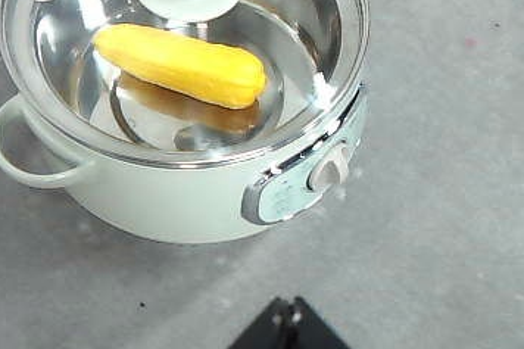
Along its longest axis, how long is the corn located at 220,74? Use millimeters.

around 129 millimeters

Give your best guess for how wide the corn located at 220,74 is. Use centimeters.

Around 4 centimeters across.

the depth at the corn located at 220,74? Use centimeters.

It's roughly 45 centimeters from the lens.

